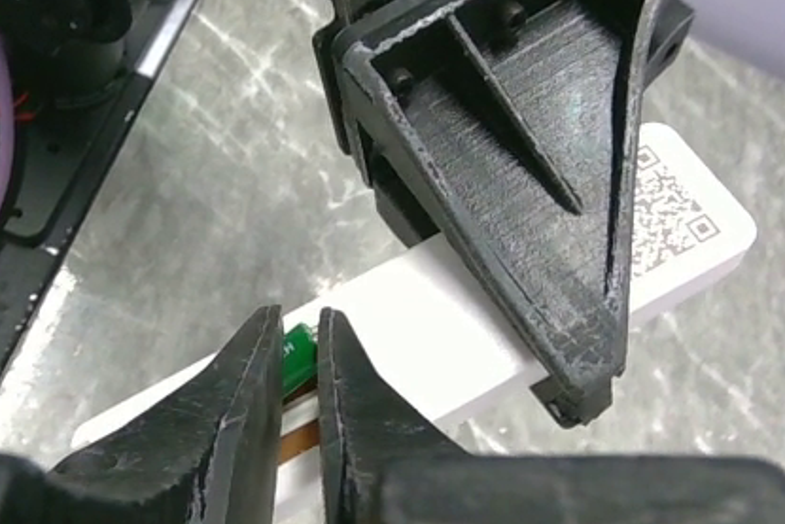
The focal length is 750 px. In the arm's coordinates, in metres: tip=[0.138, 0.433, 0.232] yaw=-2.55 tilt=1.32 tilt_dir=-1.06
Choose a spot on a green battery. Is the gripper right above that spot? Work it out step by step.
Green battery: at (301, 337)
Where the gripper would land: (300, 330)
Offset right in the picture ≈ 0.001 m
Offset up in the picture ≈ -0.003 m
Picture right, in the arm's axes = (cos(yaw), sin(yaw)) = (cos(-2.55), sin(-2.55)) = (-0.830, -0.558)
Picture up, in the arm's axes = (-sin(yaw), cos(yaw)) = (0.558, -0.830)
Move = offset right × picture right + offset up × picture up = 0.001 × (-0.830, -0.558) + (-0.003) × (0.558, -0.830) = (-0.003, 0.002) m
Goal = tip + move = (0.138, 0.433) + (-0.003, 0.002) = (0.135, 0.435) m
Distance to move = √((-0.003)² + 0.002²) = 0.004 m
Lined up (within 0.02 m)? 0.004 < 0.02, so yes
